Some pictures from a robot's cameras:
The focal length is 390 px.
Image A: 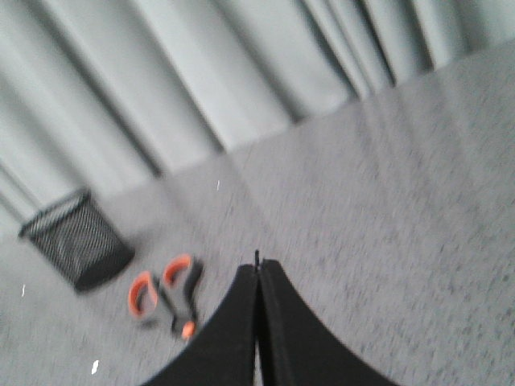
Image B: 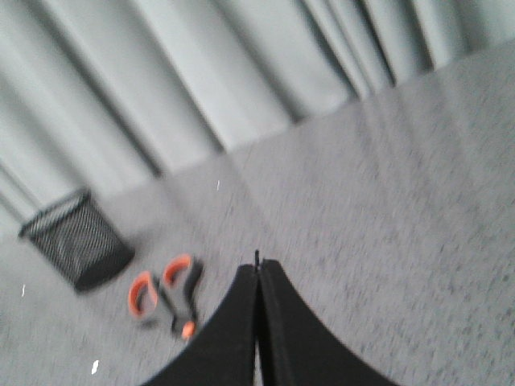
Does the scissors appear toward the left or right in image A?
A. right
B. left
B
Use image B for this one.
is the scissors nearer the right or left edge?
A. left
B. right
A
